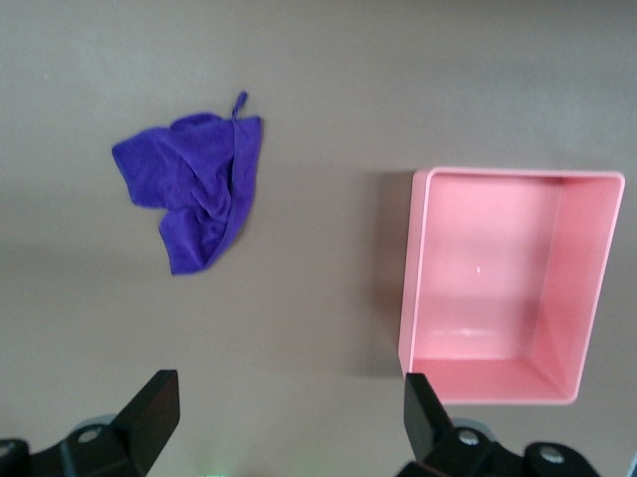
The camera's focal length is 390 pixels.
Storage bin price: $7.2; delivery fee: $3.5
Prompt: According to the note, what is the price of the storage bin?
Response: The storage bin costs $7.2.

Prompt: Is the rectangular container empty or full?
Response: Empty

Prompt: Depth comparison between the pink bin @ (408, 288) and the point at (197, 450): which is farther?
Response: the point at (197, 450)

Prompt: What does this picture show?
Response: A crumpled purple cloth and an open pink plastic bin lie on a plain grey surface, with black gripper fingers at the bottom edge.

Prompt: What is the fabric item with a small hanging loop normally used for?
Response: Wiping or drying things

